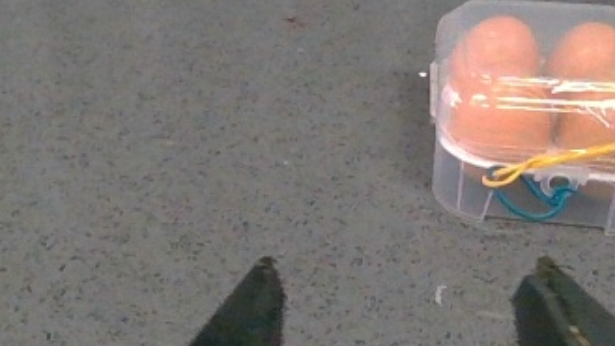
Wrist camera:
Report the distance the box @ 557,107 lies ahead of the fingertips along the gripper's heading.
A: 36.8 centimeters
B: 18.5 centimeters
B
am i left of the egg @ 595,51
A: No
B: Yes
B
If I wanted my jaws lined up with the box @ 557,107, how far would I slide sideways?
A: 8.3 centimeters to the left
B: 8.3 centimeters to the right
B
I want to know how far the egg @ 595,51 is from the camera.
A: 72.3 centimeters
B: 15.6 centimeters
C: 33.6 centimeters
C
